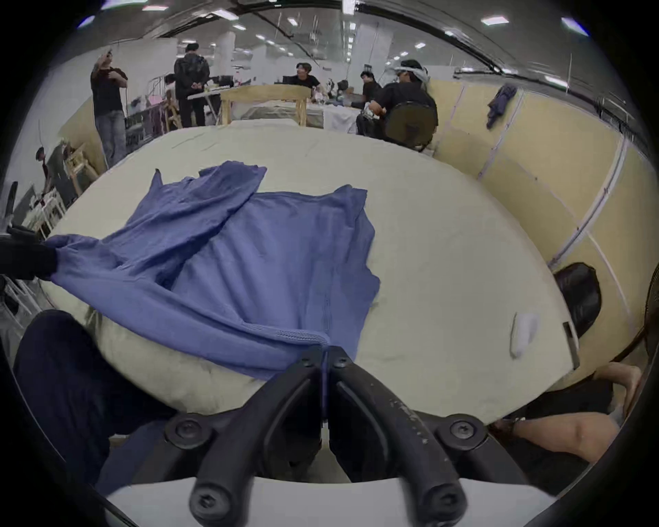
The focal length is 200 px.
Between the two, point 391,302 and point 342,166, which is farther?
point 342,166

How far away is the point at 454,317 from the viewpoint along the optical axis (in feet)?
0.85

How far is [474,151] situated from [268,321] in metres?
2.10

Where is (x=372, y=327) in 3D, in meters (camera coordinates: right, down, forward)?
(0.055, 0.081, 0.234)

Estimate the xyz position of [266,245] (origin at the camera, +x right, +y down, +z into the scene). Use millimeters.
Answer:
(-89, -26, 264)

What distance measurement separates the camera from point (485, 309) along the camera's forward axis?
0.906 feet

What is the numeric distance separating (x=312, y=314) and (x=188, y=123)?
148.45 inches

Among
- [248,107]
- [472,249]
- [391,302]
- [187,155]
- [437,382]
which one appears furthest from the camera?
[248,107]

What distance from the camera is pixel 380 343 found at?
222mm

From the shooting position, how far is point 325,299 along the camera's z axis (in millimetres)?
227

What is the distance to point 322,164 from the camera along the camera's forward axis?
1.719 feet

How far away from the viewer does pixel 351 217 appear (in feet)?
1.10

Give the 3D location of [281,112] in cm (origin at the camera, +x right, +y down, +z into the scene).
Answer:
(-47.0, -148.8, 148.9)

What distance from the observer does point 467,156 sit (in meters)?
1.37

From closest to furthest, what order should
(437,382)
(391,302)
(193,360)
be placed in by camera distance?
(193,360) → (437,382) → (391,302)

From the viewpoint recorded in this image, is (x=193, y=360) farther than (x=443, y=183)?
No

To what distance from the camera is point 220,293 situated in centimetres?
20.6

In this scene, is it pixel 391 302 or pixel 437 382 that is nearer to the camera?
pixel 437 382

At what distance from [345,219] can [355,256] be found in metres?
0.09

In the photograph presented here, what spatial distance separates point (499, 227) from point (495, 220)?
0.05 metres

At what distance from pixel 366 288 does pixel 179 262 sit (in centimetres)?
26.5

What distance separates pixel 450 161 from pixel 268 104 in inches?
77.42

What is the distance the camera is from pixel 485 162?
3.805 ft
